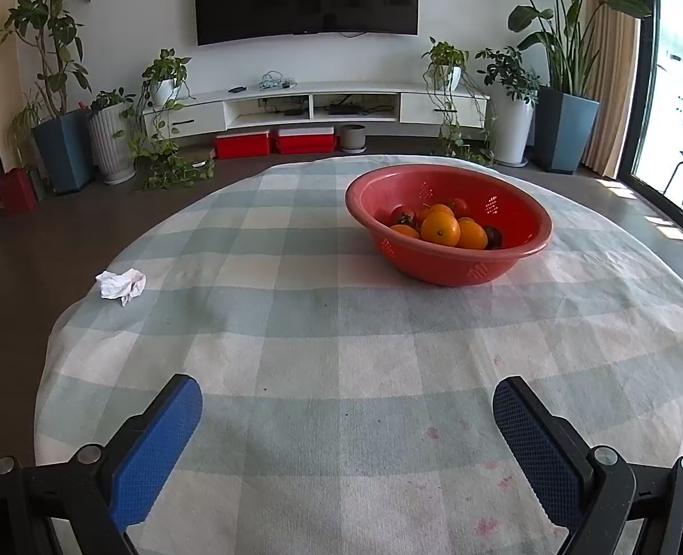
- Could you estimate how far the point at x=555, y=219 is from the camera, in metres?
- That's 0.408 metres.
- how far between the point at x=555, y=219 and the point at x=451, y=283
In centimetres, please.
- 24.3 centimetres
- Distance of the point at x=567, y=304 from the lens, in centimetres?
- Looks like 27.4 centimetres.
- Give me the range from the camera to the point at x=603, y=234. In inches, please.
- Close to 15.0 inches.
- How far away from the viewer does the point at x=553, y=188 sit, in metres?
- The point at x=553, y=188 sits about 1.745 metres away.
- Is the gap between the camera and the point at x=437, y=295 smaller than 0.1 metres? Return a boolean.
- False
